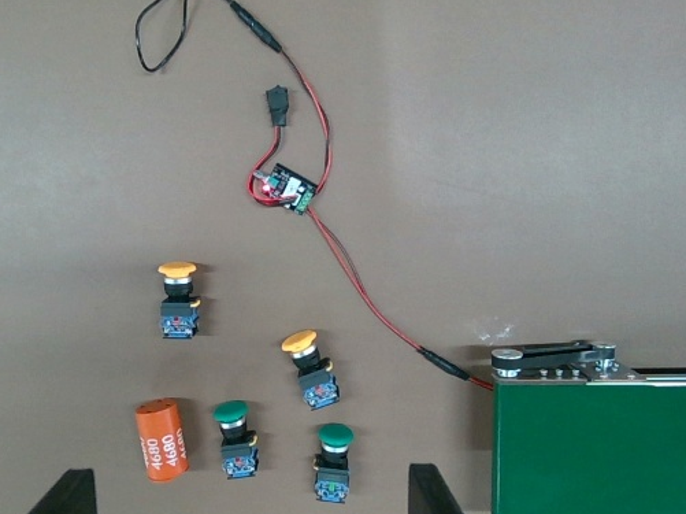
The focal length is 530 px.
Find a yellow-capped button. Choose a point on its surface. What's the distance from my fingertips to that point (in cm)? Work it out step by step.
Where the fingertips would meet: at (255, 478), depth ≈ 16.4 cm
Yellow-capped button: at (301, 340), depth ≈ 55.0 cm
Forward = object depth − fingertip depth = 55.0 − 16.4 = 38.6 cm
Right of the fingertips ≈ 2.4 cm
Down from the fingertips ≈ 0.3 cm
Distance = √(forward² + right² + down²) = √(38.6² + 2.4² + 0.3²) = 38.7 cm
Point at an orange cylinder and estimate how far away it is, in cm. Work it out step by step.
Position in the image: (158, 421)
Edge pixels: (154, 401), (170, 480)
Span in pixels = √((170 − 154)² + (480 − 401)²) = 81 px
Physical span ≈ 8.7 cm
Distance = focal length × physical span ÷ span in pixels = 530 × 8.7 ÷ 81 = 56.9 cm
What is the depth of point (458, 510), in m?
0.123
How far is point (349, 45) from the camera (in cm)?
52.7
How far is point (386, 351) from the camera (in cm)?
57.0
